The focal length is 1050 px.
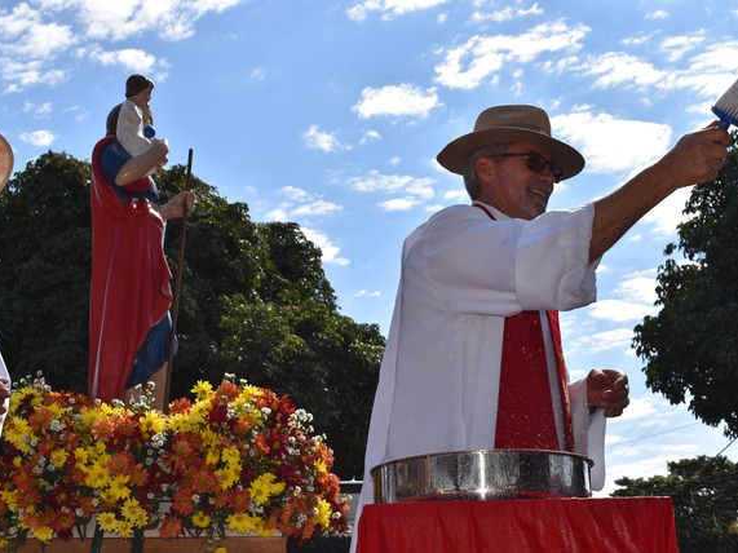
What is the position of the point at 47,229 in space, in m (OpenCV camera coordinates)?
(-7.82, -1.15, 25.70)

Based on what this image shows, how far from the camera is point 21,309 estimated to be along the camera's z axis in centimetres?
2449

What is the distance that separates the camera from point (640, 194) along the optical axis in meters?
2.77

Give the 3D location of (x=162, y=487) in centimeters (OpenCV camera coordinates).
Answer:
(-98, 100, 500)

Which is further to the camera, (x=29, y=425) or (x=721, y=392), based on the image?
(x=721, y=392)

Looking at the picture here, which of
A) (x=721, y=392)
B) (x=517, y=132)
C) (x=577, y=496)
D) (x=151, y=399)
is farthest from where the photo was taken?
(x=721, y=392)

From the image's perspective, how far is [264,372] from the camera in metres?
24.3

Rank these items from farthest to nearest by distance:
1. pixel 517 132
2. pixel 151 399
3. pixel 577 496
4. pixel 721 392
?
pixel 721 392 → pixel 151 399 → pixel 517 132 → pixel 577 496

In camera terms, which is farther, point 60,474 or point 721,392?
point 721,392

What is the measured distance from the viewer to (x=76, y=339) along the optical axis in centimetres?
2343

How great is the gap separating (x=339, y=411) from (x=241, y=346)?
3.03 metres

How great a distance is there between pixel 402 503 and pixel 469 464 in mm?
185

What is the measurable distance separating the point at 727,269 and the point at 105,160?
18610mm

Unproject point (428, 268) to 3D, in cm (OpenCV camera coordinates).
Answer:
(19, -3, 332)

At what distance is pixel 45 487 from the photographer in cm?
499

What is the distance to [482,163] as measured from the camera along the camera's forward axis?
394 centimetres

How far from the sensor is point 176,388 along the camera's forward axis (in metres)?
25.4

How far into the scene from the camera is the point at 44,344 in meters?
24.3

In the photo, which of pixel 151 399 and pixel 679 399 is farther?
pixel 679 399

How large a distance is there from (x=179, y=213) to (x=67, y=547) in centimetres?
338

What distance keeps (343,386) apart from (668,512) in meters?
25.1

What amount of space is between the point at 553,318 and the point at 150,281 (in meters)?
4.65

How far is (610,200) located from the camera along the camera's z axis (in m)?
2.83
